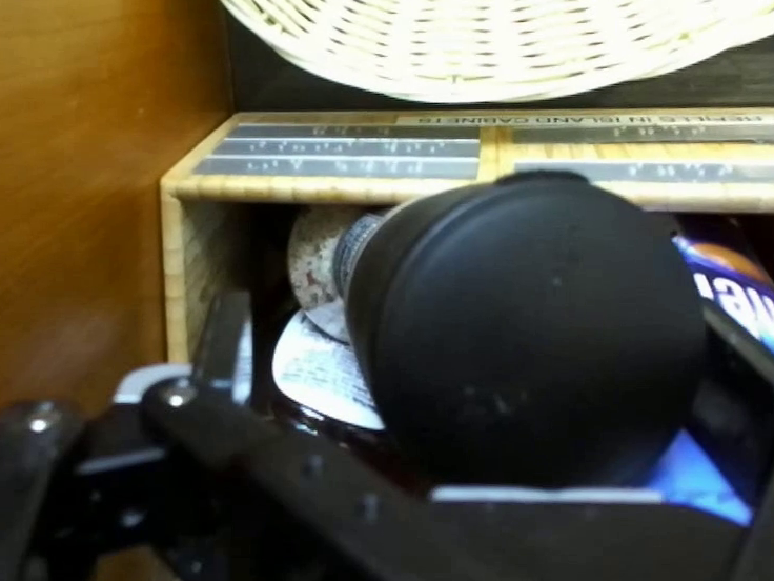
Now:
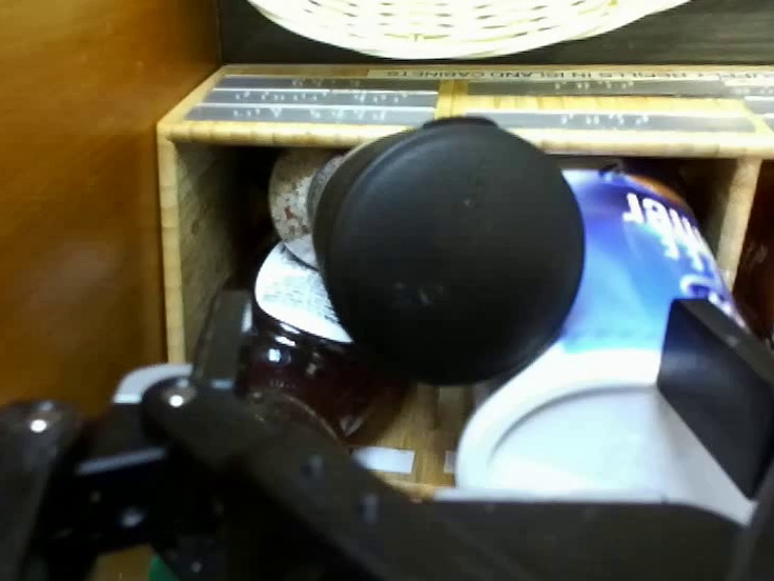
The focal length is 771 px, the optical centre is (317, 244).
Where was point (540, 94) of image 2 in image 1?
[597, 141]
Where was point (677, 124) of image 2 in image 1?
[769, 175]
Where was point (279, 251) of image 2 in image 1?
[299, 320]
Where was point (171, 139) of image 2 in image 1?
[177, 196]
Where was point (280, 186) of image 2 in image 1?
[300, 248]
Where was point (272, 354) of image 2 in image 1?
hidden
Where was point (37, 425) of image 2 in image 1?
on the gripper
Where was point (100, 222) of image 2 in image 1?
[93, 295]
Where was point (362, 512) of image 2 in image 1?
on the gripper
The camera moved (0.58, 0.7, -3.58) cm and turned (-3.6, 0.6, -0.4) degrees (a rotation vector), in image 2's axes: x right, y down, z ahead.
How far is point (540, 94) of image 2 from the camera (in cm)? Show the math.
Match in image 1: (597, 141)
Lens distortion: small
Without the rotation = (597, 141) rotated by (3.6, -0.6, 0.4) degrees = (592, 94)
Shift in x = 592 - 540 = 52 px
Pixels from centre = 592 - 317 = 275 px
Depth = (focal length · move right - pixels from centre · move ahead) / shift = (771 · 0.58 - 275 · (-3.58)) / 52 = (447.18 - (-984.5)) / 52 = 1431.68 / 52 = 27.5 cm
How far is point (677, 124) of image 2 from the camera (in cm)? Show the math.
Match in image 1: (769, 175)
Lens distortion: small
Without the rotation = (769, 175) rotated by (3.6, -0.6, 0.4) degrees = (762, 130)
Shift in x = 762 - 677 = 85 px
Pixels from centre = 762 - 317 = 445 px
Depth = (focal length · move right - pixels from centre · move ahead) / shift = (771 · 0.58 - 445 · (-3.58)) / 85 = (447.18 - (-1593.1)) / 85 = 2040.28 / 85 = 24.0 cm
